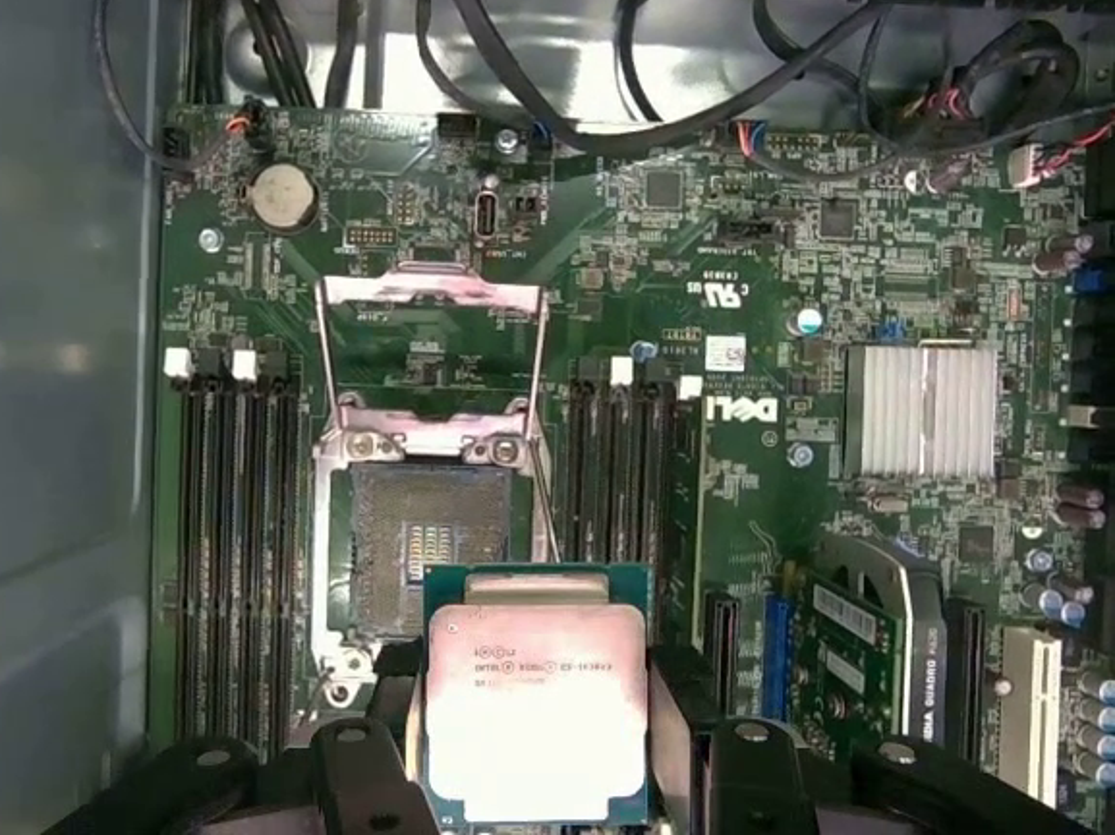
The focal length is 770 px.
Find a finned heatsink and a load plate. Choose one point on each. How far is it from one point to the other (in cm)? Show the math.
Finned heatsink: at (922, 410), depth: about 24.3 cm
Load plate: at (489, 294), depth: about 20.3 cm
Offset in the image plane: about 14.2 cm
Depth offset = 24.3 - 20.3 = 4.0 cm
Straight-line distance = sqrt(offset in the image plane^2 + depth offset^2) = sqrt(14.2^2 + 4.0^2) = 14.8 cm
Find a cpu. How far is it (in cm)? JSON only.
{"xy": [542, 710], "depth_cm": 14.5}
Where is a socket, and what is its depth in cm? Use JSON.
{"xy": [431, 528], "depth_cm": 24.8}
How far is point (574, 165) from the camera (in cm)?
25.1
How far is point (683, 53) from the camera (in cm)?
26.5
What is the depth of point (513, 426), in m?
0.239
